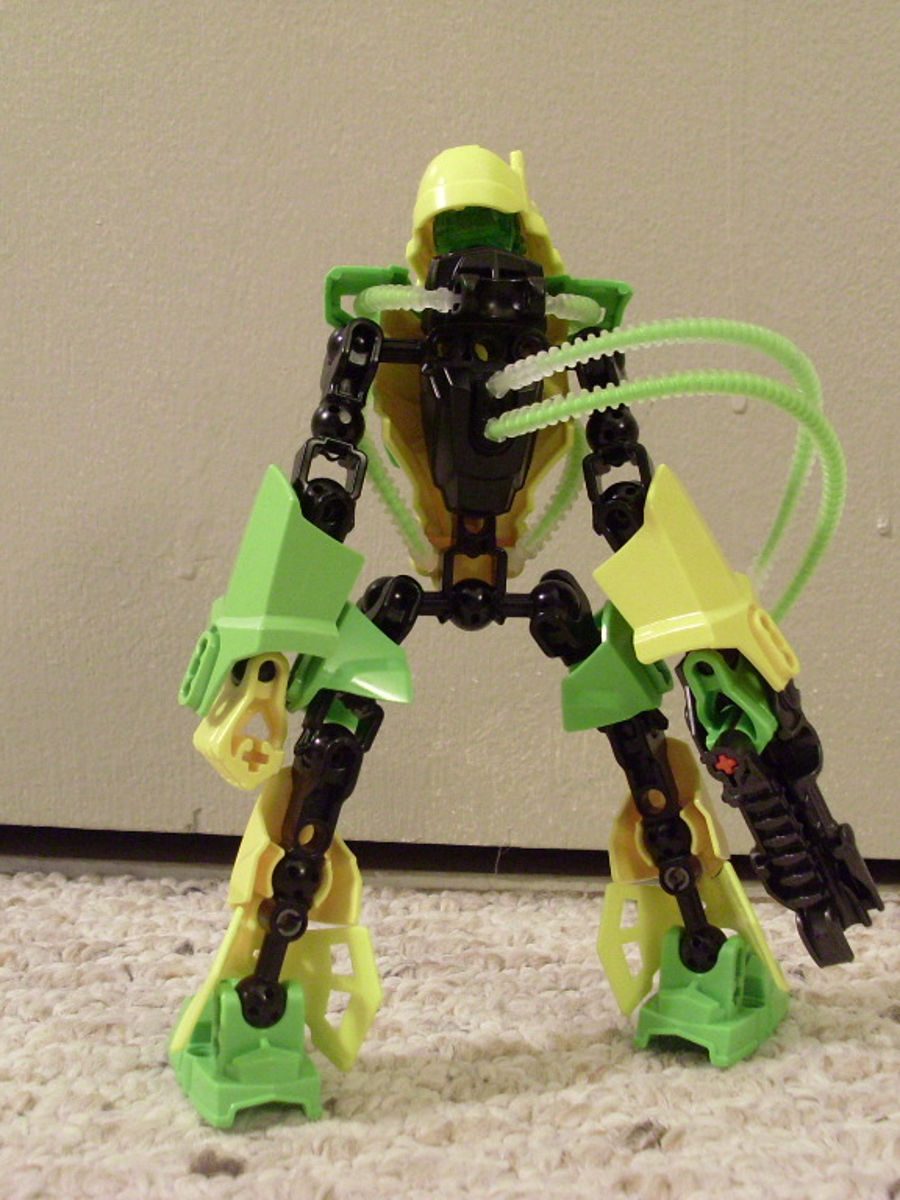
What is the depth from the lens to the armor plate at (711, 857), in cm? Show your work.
Edge pixels: (678, 739), (781, 991)
Actual span across the view ≈ 6.1 cm
Span in pixels = √((781 − 678)² + (991 − 739)²) = 272 px
Focal length ≈ 1750 px
Depth = focal length × actual span ÷ span in pixels = 1750 × 6.1 ÷ 272 = 39.2 cm
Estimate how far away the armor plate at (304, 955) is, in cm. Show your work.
Edge pixels: (281, 769), (180, 1051)
Actual span across the view ≈ 6.1 cm
Span in pixels = √((281 − 180)² + (1051 − 769)²) = 300 px
Depth = focal length × actual span ÷ span in pixels = 1750 × 6.1 ÷ 300 = 35.6 cm
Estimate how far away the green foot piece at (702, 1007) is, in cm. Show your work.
Edge pixels: (658, 981), (785, 1014)
Actual span across the view ≈ 2.9 cm
Span in pixels = √((785 − 658)² + (1014 − 981)²) = 131 px
Depth = focal length × actual span ÷ span in pixels = 1750 × 2.9 ÷ 131 = 38.7 cm
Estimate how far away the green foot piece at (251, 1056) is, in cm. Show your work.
Edge pixels: (171, 1061), (313, 1061)
Actual span across the view ≈ 2.9 cm
Span in pixels = 313 − 171 = 142 px
Depth = focal length × actual span ÷ span in pixels = 1750 × 2.9 ÷ 142 = 35.7 cm
